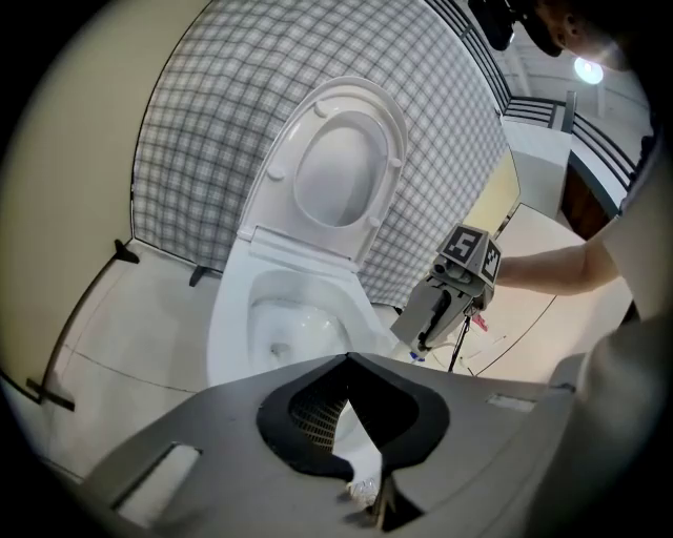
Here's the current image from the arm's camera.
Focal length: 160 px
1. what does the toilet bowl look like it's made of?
glossy white ceramic
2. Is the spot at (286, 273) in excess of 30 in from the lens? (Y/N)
N
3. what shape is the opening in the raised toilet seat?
oval
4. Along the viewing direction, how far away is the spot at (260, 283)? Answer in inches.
12.8 in
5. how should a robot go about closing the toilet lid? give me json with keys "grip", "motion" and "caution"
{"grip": "hold the lid and seat near the free edge", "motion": "swing down slowly around the hinge", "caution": "don't let it slam"}
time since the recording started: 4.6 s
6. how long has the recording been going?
it's been going for 4.6 s.
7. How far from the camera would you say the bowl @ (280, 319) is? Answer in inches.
17.3 in
